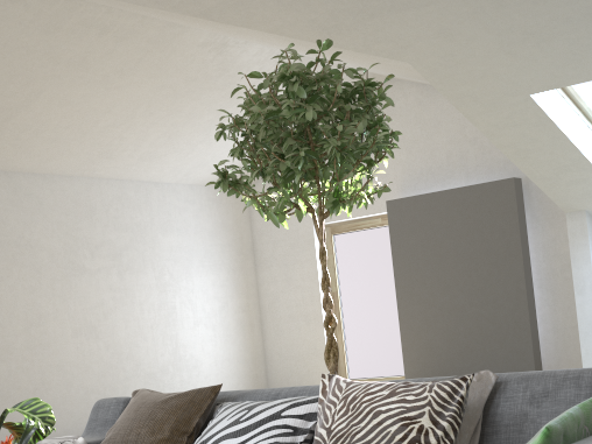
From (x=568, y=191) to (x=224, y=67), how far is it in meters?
3.56

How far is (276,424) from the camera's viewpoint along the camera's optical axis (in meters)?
3.42

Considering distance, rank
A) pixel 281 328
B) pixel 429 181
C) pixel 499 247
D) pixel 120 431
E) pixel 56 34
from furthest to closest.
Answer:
pixel 281 328
pixel 429 181
pixel 499 247
pixel 56 34
pixel 120 431

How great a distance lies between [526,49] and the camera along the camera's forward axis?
740cm

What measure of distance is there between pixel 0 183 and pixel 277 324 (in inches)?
164

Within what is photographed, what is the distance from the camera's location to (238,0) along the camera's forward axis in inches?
289

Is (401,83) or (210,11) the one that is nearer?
(210,11)

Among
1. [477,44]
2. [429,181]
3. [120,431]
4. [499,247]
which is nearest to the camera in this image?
[120,431]

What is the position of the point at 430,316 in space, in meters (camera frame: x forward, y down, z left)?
(11.45, 1.05, -1.50)

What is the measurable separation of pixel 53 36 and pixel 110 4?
0.76 metres

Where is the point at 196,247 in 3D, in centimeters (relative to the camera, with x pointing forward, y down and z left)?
(1256, 32, 120)

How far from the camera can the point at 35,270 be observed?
10610 mm

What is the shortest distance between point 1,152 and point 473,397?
7.89 m

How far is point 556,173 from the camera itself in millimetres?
9064

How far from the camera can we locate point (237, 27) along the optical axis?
7773 mm

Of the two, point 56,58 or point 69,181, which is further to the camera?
point 69,181

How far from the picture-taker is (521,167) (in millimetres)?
9048

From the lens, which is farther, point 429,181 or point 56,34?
point 429,181

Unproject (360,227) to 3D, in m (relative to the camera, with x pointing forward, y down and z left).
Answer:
(12.64, 0.08, -0.79)

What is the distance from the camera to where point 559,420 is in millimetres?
2472

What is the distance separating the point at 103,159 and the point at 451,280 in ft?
13.0

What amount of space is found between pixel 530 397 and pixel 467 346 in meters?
8.18

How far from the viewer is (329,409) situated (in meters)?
3.15
